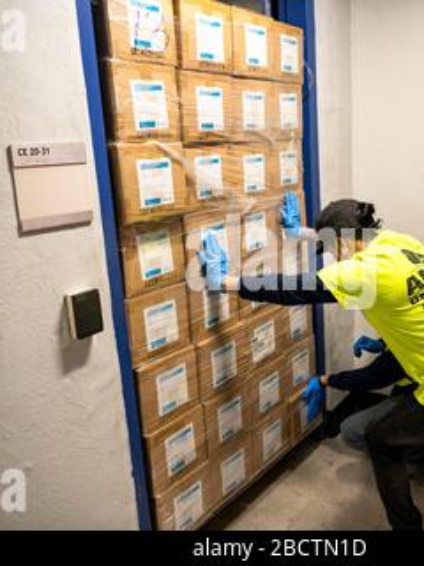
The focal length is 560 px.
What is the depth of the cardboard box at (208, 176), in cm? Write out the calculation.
Endpoints: (203, 145), (203, 207)
Actual span ≈ 20.0 cm
Apparent span = 207 − 145 = 62 px
Distance from the camera = focal length × actual span ÷ apparent span = 560 × 20.0 ÷ 62 = 180.6 cm
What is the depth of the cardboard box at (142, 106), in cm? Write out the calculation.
Endpoints: (142, 62), (142, 140)
Actual span ≈ 21.4 cm
Apparent span = 140 − 62 = 78 px
Distance from the camera = focal length × actual span ÷ apparent span = 560 × 21.4 ÷ 78 = 153.6 cm
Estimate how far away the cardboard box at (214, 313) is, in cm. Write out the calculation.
Endpoints: (195, 291), (195, 342)
Actual span ≈ 17.4 cm
Apparent span = 342 − 291 = 51 px
Distance from the camera = focal length × actual span ÷ apparent span = 560 × 17.4 ÷ 51 = 191.1 cm
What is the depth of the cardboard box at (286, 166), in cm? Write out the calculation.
Endpoints: (283, 140), (287, 189)
Actual span ≈ 19.5 cm
Apparent span = √((287 − 283)² + (189 − 140)²) = 49 px
Distance from the camera = focal length × actual span ÷ apparent span = 560 × 19.5 ÷ 49 = 222.9 cm
